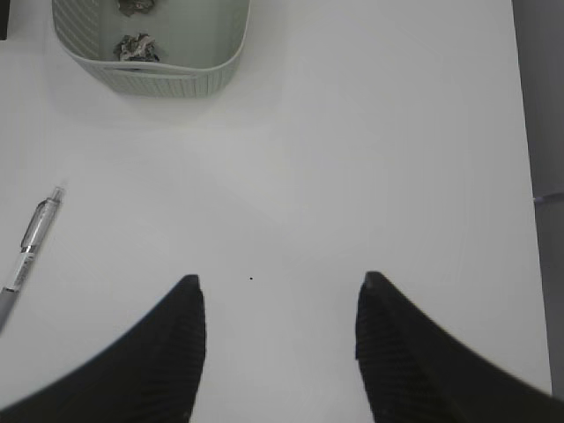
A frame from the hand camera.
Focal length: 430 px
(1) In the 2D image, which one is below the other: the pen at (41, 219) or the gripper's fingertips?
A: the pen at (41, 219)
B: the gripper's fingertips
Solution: B
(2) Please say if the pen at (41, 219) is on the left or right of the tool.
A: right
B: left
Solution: B
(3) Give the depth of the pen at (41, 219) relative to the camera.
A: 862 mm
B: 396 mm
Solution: B
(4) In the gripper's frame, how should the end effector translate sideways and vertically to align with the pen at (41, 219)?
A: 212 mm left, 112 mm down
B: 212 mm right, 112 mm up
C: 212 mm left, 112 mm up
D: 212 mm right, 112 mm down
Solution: A
